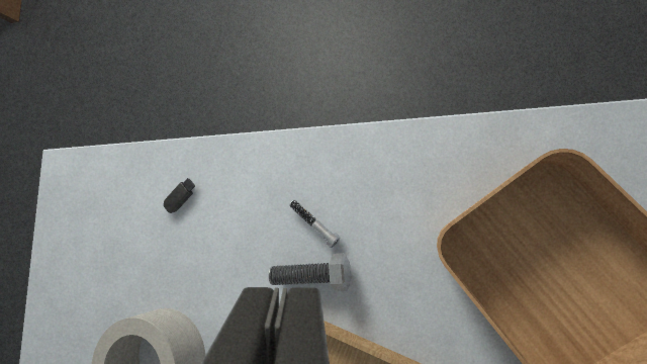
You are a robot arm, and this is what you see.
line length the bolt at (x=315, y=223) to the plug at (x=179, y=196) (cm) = 17.5
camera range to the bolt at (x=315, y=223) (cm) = 36.0
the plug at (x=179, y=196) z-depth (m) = 0.417
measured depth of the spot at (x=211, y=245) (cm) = 40.7
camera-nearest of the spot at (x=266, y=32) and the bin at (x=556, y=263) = bin at (x=556, y=263)
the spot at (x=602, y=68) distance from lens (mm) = 863
